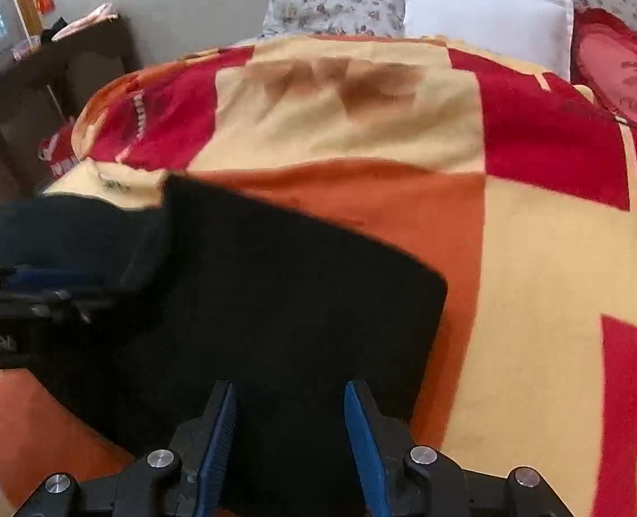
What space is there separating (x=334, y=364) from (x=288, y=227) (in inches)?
2.68

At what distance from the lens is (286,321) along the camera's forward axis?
0.14 m

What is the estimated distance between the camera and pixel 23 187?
3.459ft

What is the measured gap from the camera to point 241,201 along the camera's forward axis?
0.17 meters

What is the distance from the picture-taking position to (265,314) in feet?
0.48

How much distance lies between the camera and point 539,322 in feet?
0.52

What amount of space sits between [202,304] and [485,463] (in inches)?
5.51

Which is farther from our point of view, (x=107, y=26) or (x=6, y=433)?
(x=107, y=26)

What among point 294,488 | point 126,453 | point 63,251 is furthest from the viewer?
point 63,251

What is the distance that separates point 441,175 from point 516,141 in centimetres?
7.1

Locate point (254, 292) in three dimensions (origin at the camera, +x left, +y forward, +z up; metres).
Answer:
(0.028, 0.151, -0.015)

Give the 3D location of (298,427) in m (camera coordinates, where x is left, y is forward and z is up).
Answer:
(0.006, 0.115, -0.060)

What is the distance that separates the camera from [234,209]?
170mm

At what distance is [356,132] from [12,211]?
1.151 ft

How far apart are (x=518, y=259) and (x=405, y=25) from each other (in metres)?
0.70

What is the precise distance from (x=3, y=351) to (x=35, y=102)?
8.135ft

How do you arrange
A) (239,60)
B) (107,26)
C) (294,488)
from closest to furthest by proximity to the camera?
1. (294,488)
2. (239,60)
3. (107,26)

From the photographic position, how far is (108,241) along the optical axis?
0.20 m

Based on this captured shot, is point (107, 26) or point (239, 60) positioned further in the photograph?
point (107, 26)

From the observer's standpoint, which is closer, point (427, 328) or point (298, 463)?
point (298, 463)

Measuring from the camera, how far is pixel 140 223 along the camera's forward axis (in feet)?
0.69

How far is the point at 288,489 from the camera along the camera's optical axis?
0.330ft

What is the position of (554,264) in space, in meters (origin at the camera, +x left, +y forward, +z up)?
(-0.144, 0.181, 0.001)
